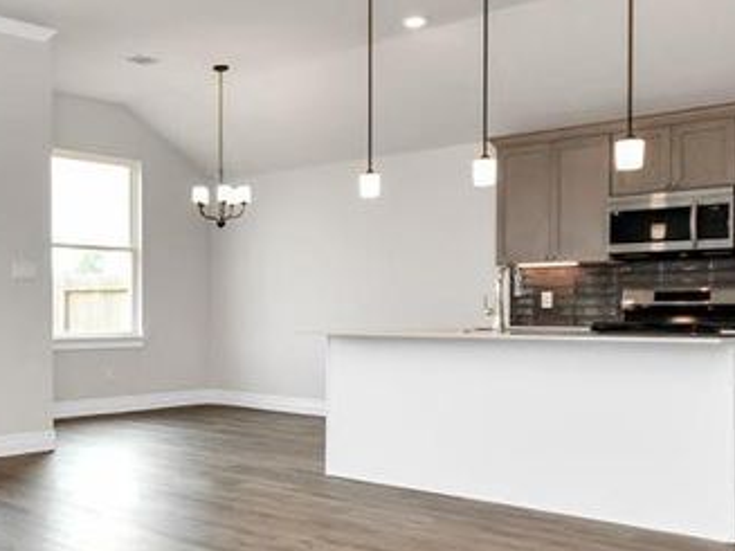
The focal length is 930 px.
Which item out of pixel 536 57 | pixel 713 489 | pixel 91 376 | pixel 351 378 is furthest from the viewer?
pixel 91 376

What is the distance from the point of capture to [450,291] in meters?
8.94

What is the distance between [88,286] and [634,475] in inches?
226

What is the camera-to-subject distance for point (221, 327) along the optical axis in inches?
408

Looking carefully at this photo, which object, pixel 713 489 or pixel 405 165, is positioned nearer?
pixel 713 489

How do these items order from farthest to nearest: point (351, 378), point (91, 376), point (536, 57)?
point (91, 376)
point (536, 57)
point (351, 378)

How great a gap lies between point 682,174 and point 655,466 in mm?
3361

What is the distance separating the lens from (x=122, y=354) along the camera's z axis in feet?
30.4

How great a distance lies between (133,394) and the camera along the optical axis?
935cm

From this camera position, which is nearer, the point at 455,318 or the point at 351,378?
the point at 351,378

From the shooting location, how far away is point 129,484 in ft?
17.9

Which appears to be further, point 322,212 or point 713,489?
point 322,212

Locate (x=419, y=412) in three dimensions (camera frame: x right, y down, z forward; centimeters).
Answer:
(25, 82, 579)

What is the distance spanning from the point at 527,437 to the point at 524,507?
37 centimetres

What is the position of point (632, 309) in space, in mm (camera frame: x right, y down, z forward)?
(1935, 273, 8063)

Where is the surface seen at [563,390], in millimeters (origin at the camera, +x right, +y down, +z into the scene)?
(948, 606, 5306)

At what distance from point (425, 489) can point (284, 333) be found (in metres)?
4.43

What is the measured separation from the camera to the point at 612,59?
7.43 meters

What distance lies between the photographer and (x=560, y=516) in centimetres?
521

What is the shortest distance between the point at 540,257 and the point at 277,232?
290 centimetres

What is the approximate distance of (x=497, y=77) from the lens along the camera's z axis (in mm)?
7855

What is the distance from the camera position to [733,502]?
4.87 metres

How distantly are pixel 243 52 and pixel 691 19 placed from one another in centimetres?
317
